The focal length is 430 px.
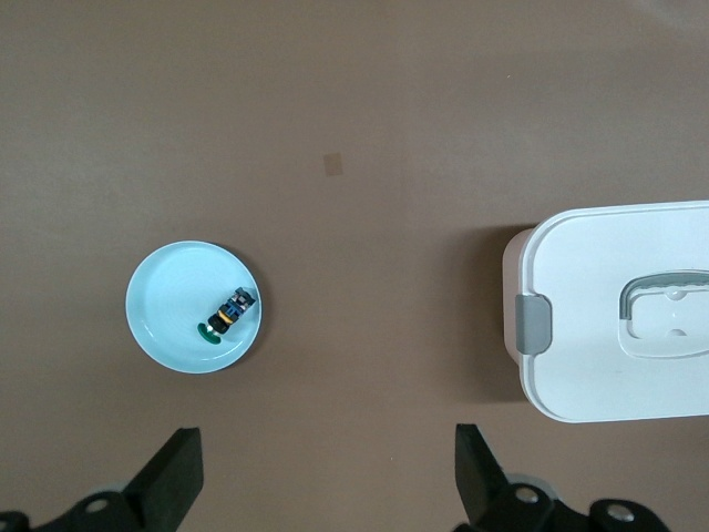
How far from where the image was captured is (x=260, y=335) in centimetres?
60.9

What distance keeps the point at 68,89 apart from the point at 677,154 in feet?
2.743

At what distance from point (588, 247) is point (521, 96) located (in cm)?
25.1

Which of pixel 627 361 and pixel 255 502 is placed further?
pixel 255 502

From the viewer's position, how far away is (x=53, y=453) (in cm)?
62.2

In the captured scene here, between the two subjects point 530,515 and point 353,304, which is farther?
point 353,304

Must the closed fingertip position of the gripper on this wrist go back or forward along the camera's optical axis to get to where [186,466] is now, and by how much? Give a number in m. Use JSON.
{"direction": "back", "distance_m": 0.027}

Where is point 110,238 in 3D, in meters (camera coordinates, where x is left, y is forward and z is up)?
(0.344, 0.590, 0.045)

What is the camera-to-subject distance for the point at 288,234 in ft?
1.950

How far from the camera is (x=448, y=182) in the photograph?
590 millimetres

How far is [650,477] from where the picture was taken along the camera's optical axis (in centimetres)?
64.3

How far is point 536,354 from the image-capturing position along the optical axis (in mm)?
458

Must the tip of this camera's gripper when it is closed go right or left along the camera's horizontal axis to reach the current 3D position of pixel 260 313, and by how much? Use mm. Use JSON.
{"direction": "left", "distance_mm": 123}

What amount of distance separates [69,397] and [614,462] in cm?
80.9

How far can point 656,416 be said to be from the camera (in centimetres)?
47.0

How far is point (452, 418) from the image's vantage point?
0.627 meters

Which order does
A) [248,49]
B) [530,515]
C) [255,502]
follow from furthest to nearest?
1. [255,502]
2. [248,49]
3. [530,515]

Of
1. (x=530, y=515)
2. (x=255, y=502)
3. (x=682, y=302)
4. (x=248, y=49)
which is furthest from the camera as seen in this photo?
(x=255, y=502)

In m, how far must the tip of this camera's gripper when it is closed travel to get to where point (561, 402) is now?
0.389

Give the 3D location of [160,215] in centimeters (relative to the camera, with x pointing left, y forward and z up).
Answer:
(27.3, 58.8, 7.6)

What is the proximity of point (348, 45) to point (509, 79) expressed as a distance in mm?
221

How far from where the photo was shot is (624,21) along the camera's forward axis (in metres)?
0.572

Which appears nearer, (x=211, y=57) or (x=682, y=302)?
(x=682, y=302)

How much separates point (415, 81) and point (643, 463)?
65.2cm

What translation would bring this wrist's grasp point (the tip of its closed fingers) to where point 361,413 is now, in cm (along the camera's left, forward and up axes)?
(-1.5, 46.0, -14.6)

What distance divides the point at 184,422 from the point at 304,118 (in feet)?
1.526

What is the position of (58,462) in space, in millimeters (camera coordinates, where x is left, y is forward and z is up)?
(440, 623, -281)
